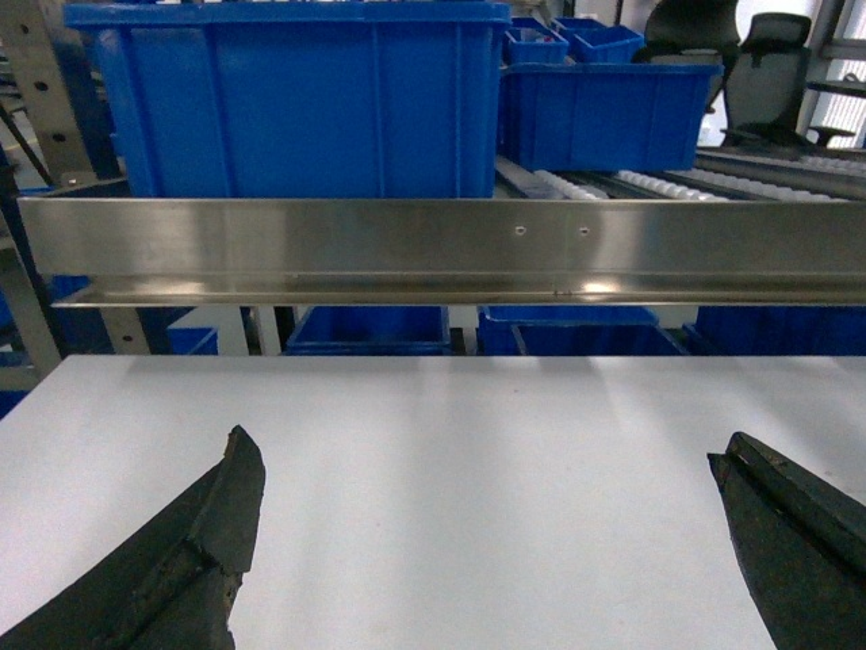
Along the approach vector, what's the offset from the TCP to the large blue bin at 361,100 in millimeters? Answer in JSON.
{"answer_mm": 416}
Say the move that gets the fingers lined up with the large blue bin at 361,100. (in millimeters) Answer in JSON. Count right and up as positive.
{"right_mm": -78, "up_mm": 7}
